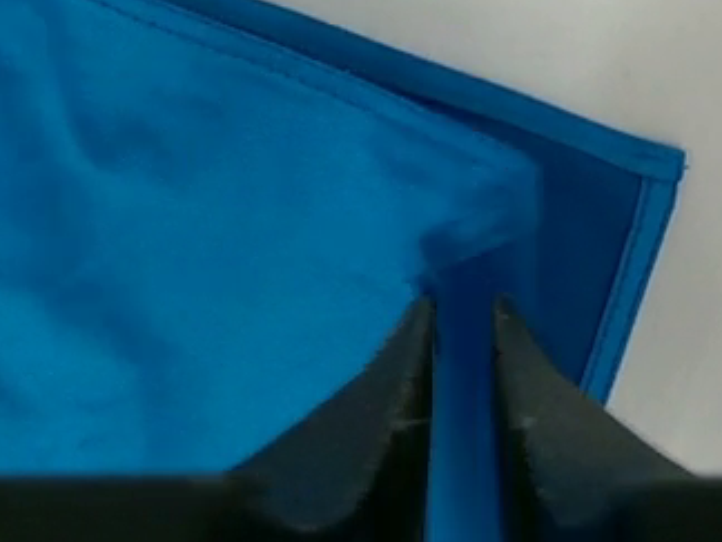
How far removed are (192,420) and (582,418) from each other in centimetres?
14.2

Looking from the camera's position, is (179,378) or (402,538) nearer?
(402,538)

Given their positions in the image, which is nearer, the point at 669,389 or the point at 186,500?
the point at 186,500

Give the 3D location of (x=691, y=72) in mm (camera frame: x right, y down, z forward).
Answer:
(82, -49, 206)

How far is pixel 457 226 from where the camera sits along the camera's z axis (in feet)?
0.69

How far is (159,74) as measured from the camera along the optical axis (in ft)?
0.67

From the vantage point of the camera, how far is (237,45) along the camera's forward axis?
0.665ft

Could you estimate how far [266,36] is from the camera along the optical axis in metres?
0.20

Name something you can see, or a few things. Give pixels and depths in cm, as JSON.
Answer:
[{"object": "cloth", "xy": [94, 297], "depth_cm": 21.0}]

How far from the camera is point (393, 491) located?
0.267ft

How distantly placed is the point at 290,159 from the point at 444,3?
5.2 cm

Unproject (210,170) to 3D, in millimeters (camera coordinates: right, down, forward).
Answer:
(-34, -24, 207)

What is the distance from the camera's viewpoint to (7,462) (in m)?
0.22

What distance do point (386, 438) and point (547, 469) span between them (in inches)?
0.69

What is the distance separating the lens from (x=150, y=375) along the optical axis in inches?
8.42

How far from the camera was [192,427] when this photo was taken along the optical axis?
8.54 inches

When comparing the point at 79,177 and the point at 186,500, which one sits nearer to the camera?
the point at 186,500
